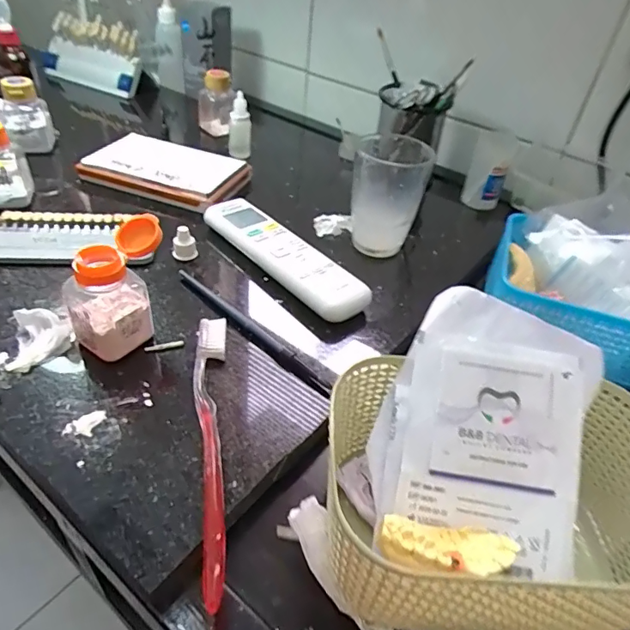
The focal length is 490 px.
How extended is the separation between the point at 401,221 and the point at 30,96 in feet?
1.384

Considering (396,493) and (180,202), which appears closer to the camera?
(396,493)

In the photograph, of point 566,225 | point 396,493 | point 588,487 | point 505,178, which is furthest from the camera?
point 505,178

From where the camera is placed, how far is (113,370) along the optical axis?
12.54 inches

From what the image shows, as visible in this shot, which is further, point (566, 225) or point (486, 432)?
point (566, 225)

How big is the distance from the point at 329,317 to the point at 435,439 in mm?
146

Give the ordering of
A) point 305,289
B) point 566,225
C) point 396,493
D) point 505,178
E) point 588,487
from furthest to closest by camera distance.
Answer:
point 505,178, point 566,225, point 305,289, point 588,487, point 396,493

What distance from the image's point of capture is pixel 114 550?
234 mm

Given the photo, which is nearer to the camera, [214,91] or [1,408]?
[1,408]

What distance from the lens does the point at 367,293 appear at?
1.227 feet

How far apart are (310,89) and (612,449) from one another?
27.74 inches

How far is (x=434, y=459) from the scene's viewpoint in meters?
0.248

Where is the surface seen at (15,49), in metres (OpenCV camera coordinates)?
(-0.393, -0.349, 0.637)

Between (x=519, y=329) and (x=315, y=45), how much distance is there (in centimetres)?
107.7

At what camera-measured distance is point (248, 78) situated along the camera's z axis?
0.818m

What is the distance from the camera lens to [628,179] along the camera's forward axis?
53.8cm

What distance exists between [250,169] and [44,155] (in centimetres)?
24.0

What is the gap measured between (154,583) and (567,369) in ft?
0.763

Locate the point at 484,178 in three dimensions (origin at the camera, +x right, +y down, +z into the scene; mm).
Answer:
(198, -160, 567)

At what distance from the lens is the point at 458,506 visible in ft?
0.808

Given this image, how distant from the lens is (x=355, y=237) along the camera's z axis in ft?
1.499

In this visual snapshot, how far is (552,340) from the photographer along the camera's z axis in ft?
0.865

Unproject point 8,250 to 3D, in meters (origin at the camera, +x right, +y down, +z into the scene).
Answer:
(-0.252, -0.053, 0.399)
